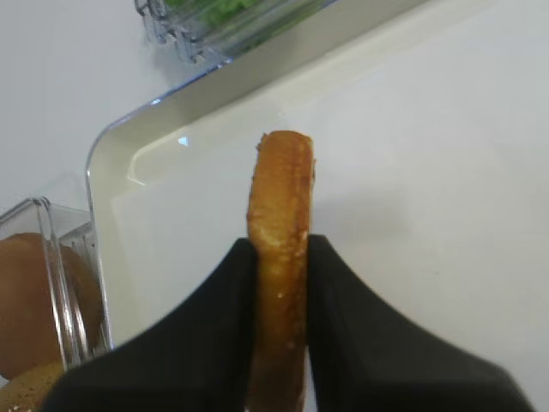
> Where along the depth axis is point (385, 173), counting from the camera (centimeters)? Reply in plain English.
20.4 centimetres.
> Where along the depth axis is the hamburger at (280, 223), counting from the camera (centimeters)? Reply in plain English.
Its depth is about 10.8 centimetres.
> What depth does the camera see point (144, 211) at (centimeters)? Reply in plain English.
Depth: 26.9 centimetres.
> Need to know if point (37, 21) is further from the camera than point (352, 261).
yes
> Please tell me the depth of point (334, 147) as seen from the camera. I need it in centimeters. Reply in plain English.
Looks like 21.8 centimetres.
> What distance is point (44, 96) from the camera at (centimeters)? Reply in plain English.
That's 33.4 centimetres.
> Guess how far point (491, 152) is from the lens. I need it in centimeters. Reply in plain English.
I'd say 18.5 centimetres.
